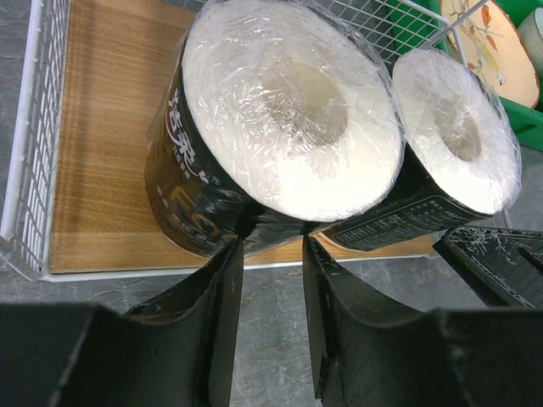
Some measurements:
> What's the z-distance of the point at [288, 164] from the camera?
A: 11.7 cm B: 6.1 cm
A
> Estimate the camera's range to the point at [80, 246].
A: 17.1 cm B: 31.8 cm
A
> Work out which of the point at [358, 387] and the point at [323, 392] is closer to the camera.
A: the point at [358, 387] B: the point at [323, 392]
A
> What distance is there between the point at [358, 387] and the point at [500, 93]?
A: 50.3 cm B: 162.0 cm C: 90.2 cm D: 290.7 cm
A
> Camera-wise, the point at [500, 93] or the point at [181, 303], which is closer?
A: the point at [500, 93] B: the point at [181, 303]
B
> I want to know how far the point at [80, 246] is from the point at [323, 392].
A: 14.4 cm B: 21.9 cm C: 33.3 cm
A
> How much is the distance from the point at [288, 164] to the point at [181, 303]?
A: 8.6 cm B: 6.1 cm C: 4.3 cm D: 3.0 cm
B
